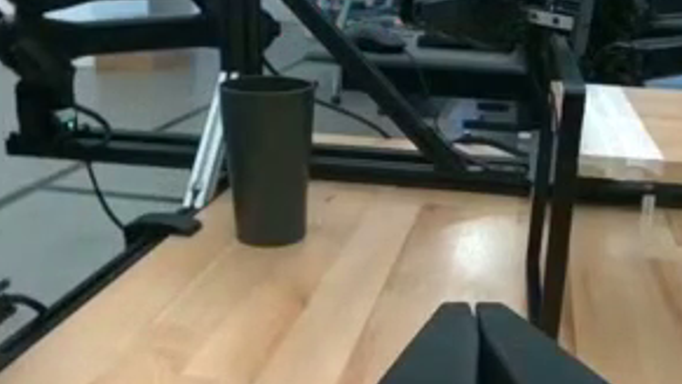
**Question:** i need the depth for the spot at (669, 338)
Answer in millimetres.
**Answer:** Around 487 millimetres.

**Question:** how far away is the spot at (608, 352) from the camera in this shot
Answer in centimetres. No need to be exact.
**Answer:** Around 47 centimetres.

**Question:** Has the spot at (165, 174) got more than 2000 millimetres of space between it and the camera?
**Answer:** No.

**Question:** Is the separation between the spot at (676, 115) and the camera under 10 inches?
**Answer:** No.

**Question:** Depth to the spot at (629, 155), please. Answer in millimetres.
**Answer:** Around 370 millimetres.

